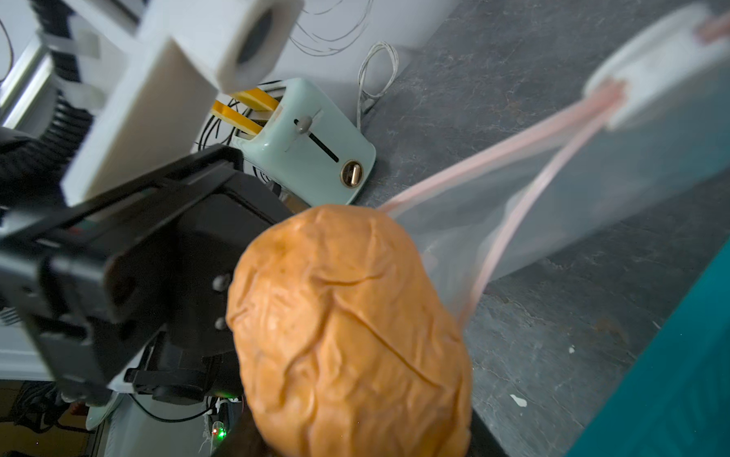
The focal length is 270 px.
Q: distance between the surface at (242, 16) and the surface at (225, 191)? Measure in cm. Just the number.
6.1
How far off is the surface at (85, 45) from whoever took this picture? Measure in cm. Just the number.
8.2
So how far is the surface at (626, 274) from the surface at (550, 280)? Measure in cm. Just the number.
4.8
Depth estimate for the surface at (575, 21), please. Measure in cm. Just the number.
34.6
